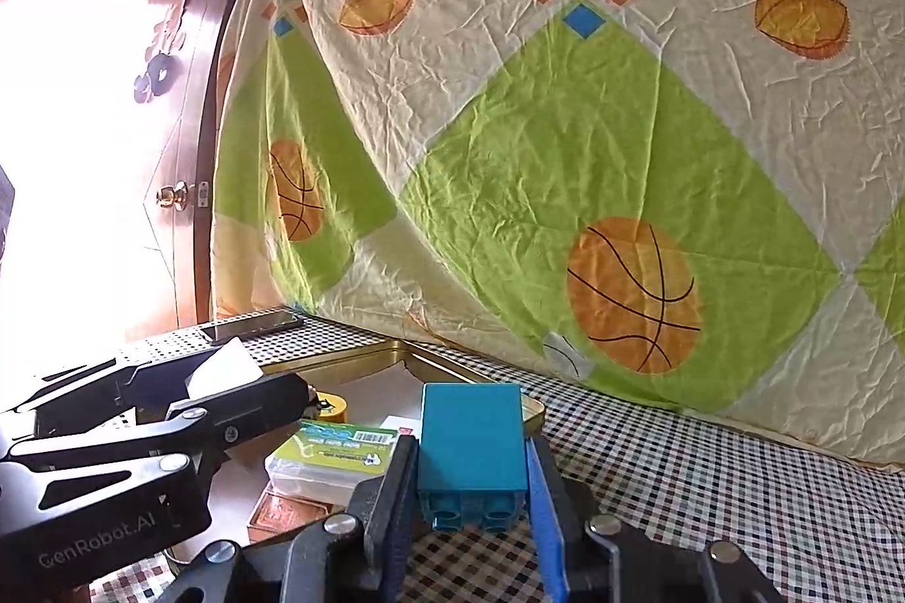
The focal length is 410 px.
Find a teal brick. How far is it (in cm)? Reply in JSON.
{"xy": [472, 439], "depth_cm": 11.6}
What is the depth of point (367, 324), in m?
0.578
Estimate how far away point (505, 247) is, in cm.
44.7
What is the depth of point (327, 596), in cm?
5.5
